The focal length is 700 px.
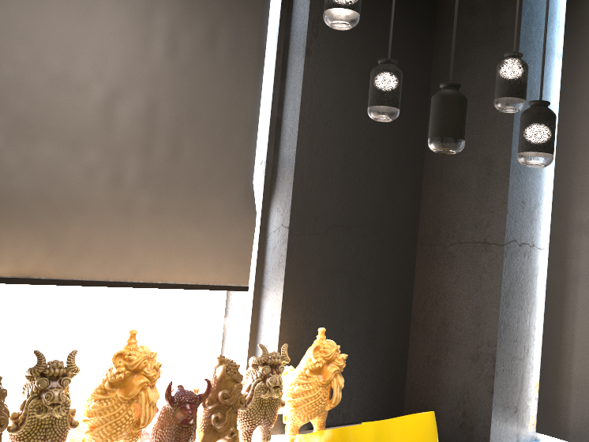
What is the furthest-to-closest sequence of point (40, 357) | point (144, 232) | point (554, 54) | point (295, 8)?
1. point (554, 54)
2. point (295, 8)
3. point (144, 232)
4. point (40, 357)

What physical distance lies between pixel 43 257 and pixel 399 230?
88.0 inches

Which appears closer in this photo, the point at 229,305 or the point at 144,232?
the point at 144,232

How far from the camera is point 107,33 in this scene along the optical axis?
3509 millimetres

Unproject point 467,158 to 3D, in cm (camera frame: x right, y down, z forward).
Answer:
(110, -40, 442)

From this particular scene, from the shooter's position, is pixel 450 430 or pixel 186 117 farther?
pixel 450 430

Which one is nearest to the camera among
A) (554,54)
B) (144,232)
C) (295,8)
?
(144,232)

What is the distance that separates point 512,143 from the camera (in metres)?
4.17

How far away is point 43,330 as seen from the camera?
3.64m

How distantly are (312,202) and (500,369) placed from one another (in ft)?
4.95

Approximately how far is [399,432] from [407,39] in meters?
2.59

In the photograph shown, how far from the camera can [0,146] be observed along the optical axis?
3195mm

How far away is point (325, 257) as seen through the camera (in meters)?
4.17

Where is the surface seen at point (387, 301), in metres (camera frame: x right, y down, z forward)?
(0.60, 0.52, 4.52)

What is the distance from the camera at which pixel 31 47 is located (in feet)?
10.7

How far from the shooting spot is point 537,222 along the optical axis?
4.36m

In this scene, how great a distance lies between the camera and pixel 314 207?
411 centimetres

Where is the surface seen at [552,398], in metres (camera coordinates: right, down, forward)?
(1.59, 1.09, 4.29)

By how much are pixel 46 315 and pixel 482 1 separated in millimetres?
3226

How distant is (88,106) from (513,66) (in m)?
2.02

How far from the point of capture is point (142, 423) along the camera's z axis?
2935 mm

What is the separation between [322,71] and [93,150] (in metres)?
1.42

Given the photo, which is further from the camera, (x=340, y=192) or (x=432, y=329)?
(x=432, y=329)
